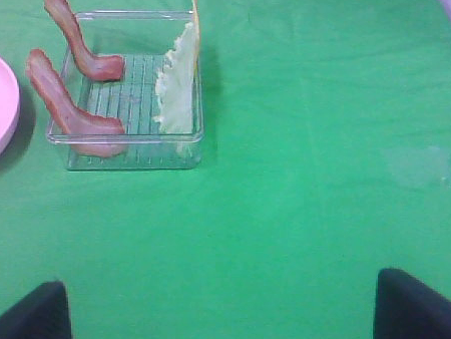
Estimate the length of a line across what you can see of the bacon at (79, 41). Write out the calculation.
Actual size ≈ 10.3 cm
Endpoints: (44, 3), (115, 79)
Apparent size = √((115 - 44)² + (79 - 3)²) = 104 px
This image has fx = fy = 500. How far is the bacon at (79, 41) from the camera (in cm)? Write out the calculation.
Distance = focal length × actual size / apparent size = 500 × 10.3 / 104 = 49.5 cm
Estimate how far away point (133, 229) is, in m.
0.419
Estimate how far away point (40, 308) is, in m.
0.101
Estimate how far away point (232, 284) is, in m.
0.390
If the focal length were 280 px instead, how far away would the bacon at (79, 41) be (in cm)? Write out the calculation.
Distance = focal length × actual size / apparent size = 280 × 10.3 / 104 = 27.7 cm
